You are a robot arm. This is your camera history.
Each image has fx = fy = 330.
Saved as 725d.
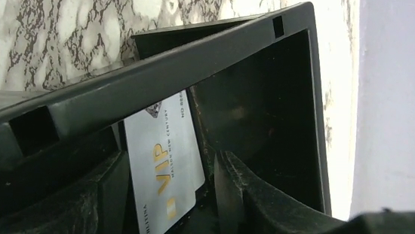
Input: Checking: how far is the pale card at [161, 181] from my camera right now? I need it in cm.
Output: 18.0 cm
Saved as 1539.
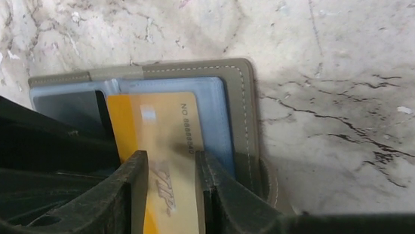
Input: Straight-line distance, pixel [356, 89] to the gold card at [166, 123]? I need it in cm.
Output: 8.7 cm
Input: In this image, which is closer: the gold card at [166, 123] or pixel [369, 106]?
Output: pixel [369, 106]
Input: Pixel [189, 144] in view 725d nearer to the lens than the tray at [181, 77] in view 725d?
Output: no
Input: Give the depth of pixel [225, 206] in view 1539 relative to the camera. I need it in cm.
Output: 8.4 cm
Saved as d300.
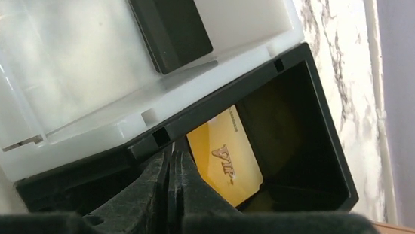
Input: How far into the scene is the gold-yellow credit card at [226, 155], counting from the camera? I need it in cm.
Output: 25.6 cm
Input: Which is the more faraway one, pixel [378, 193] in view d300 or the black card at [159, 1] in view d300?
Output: pixel [378, 193] in view d300
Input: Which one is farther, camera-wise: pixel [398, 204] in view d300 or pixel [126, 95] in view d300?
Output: pixel [398, 204] in view d300
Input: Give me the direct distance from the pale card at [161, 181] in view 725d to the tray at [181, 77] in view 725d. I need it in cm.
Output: 10.6 cm
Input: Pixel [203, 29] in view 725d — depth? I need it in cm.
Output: 13.7 cm
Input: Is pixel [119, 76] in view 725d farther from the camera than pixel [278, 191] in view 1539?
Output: no
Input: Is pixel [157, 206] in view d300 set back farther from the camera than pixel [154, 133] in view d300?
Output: no
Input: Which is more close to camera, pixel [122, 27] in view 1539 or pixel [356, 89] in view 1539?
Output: pixel [356, 89] in view 1539
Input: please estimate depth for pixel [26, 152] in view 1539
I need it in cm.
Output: 16.0 cm
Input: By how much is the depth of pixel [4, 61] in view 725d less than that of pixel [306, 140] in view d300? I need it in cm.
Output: 12.1 cm
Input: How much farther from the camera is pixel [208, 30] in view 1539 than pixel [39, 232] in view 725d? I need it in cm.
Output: 7.8 cm
